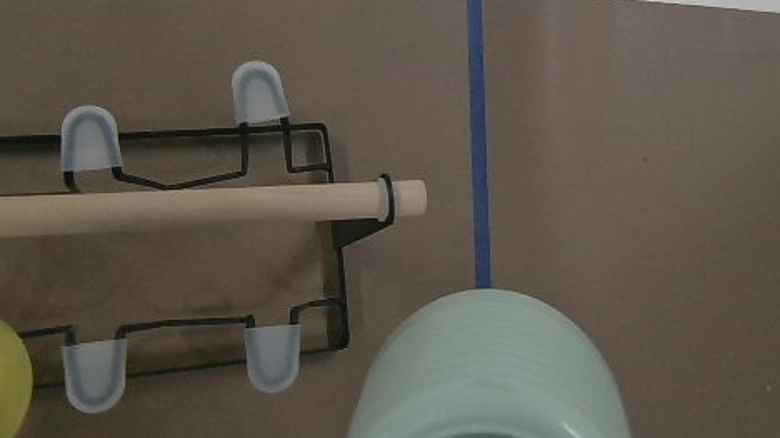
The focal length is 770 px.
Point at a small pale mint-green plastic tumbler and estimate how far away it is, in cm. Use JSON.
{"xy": [490, 420], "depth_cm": 13.1}
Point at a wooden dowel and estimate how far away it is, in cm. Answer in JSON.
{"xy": [14, 215], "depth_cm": 25.9}
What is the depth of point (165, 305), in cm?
43.1
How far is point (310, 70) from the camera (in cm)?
48.2
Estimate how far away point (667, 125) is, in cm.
53.9
